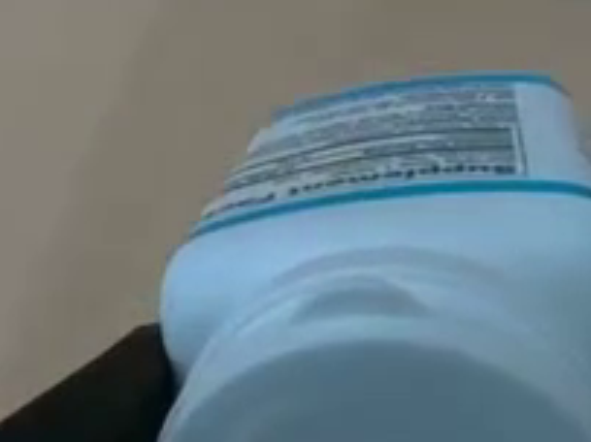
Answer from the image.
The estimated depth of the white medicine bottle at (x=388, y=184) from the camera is 9 cm.
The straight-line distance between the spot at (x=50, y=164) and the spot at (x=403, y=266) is 20 cm.
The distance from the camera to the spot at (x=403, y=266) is 8 cm.
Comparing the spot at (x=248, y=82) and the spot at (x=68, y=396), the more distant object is the spot at (x=248, y=82).
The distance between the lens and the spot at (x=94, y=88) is 26 cm.
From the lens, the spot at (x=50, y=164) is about 26 cm away.
